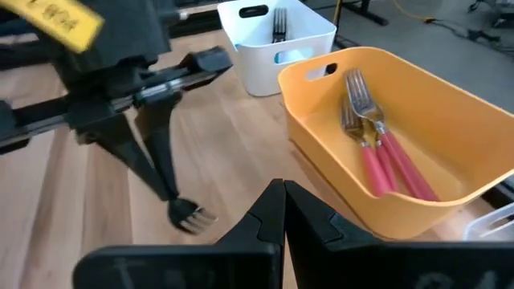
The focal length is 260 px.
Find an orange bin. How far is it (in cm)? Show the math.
Pixel: (452, 129)
Opposite edges: (329, 181), (445, 81)
Size in pixels = √((445 − 329)² + (181 − 81)²) = 153 px
Real size ≈ 15.1 cm
Distance from the camera = focal length × real size ÷ size in pixels = 260 × 15.1 ÷ 153 = 25.7 cm
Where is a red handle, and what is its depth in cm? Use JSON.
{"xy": [418, 187], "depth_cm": 23.9}
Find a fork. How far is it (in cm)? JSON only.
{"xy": [366, 108], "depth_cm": 31.4}
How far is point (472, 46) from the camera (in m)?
2.346
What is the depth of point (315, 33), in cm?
40.8
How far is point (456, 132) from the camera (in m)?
0.256
